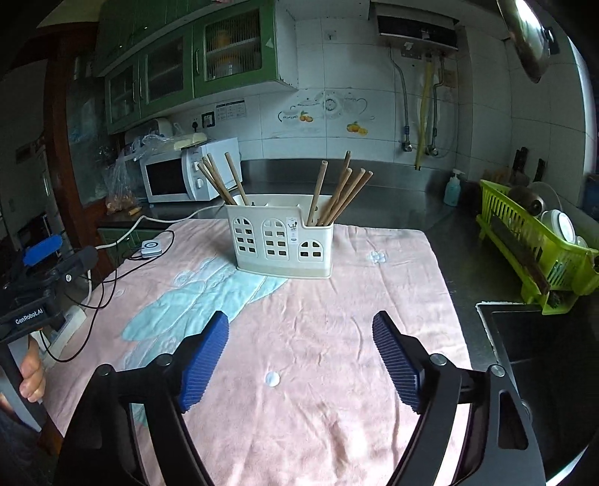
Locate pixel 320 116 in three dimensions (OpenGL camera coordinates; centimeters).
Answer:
(10.4, 65.6, -95.6)

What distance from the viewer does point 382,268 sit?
0.450 metres

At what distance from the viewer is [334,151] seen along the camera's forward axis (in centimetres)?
103.3

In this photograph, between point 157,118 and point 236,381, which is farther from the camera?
point 157,118

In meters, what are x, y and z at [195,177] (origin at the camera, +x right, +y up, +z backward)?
(-0.433, 0.322, -0.858)

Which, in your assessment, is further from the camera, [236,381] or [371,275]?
[371,275]

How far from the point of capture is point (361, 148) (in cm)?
99.6

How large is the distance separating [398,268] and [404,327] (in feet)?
0.529

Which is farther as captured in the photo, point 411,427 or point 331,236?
point 331,236

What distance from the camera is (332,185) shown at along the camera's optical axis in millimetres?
1068

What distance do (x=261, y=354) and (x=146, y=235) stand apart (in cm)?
87.3

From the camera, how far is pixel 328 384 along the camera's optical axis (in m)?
0.254

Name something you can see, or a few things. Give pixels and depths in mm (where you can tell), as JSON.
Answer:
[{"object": "soap bottle", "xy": [452, 188], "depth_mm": 801}, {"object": "dark sink", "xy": [539, 355]}]

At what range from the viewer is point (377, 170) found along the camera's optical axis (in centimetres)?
101.7

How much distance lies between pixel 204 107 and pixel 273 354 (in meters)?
1.296

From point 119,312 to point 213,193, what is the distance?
68.1 centimetres

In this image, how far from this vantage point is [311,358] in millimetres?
287

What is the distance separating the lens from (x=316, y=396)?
9.42 inches
